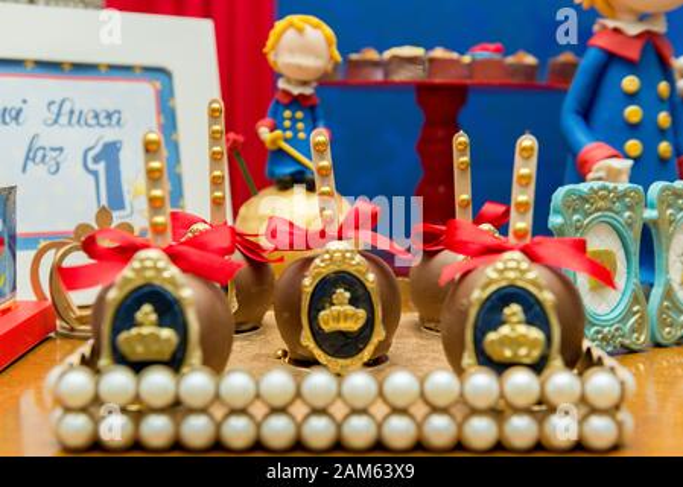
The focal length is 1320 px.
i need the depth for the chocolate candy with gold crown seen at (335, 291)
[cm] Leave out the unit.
70.3
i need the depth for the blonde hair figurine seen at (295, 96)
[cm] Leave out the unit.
105.7
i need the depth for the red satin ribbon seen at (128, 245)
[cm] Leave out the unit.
66.6
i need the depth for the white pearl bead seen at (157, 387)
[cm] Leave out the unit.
60.8
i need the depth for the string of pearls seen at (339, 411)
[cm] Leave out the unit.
64.4
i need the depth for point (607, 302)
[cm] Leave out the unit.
80.8
